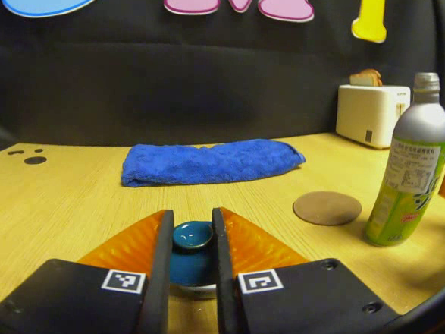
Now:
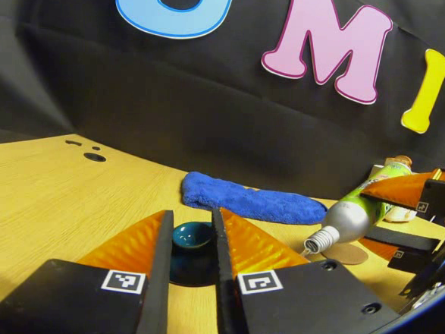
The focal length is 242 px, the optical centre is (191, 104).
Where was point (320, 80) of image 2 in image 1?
[239, 7]
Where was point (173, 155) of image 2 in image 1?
[114, 134]
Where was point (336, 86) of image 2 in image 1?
[262, 10]
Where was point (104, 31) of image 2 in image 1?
[3, 32]
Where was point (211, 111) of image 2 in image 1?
[132, 75]
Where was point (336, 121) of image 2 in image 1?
[275, 47]
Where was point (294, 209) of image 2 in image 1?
[255, 159]
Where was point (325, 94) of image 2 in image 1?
[252, 21]
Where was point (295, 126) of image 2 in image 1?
[229, 65]
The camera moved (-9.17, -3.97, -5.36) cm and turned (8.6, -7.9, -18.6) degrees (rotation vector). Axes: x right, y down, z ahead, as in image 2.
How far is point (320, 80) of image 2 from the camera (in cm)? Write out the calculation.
Same point in image 1: (239, 7)
Lens distortion: too large to triangulate
Depth by eye ≈ 54.6 cm
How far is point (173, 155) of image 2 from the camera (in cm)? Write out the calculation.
Same point in image 1: (114, 134)
Lens distortion: too large to triangulate
Depth by eye ≈ 62.6 cm
